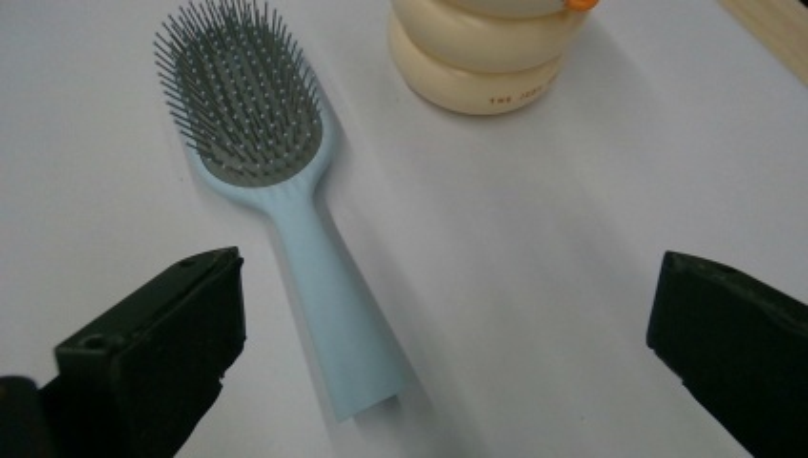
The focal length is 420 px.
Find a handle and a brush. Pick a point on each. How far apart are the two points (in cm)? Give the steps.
Handle: pixel (355, 346), depth ≈ 16.4 cm
Brush: pixel (250, 109), depth ≈ 19.9 cm
Difference in the image plane ≈ 11.7 cm
Depth difference = 19.9 - 16.4 = 3.5 cm
Distance = √(difference in the image plane² + depth difference²) = √(11.7² + 3.5²) = 12.2 cm
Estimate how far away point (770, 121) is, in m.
0.249
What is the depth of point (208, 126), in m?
0.197
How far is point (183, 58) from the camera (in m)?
0.210
